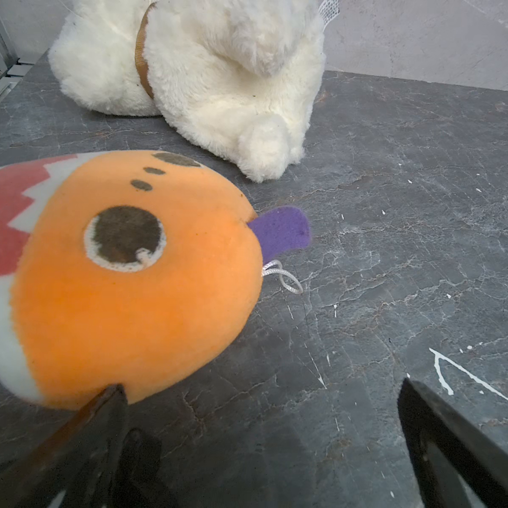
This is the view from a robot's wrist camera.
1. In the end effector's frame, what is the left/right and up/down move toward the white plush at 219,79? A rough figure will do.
Left: 3 cm; up: 9 cm.
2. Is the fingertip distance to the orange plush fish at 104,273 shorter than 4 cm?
No.
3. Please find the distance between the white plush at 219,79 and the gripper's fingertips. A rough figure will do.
20 cm.
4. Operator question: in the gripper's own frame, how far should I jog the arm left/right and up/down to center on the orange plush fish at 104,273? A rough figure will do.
Left: 5 cm; up: 4 cm.
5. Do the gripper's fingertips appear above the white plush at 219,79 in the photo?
No.
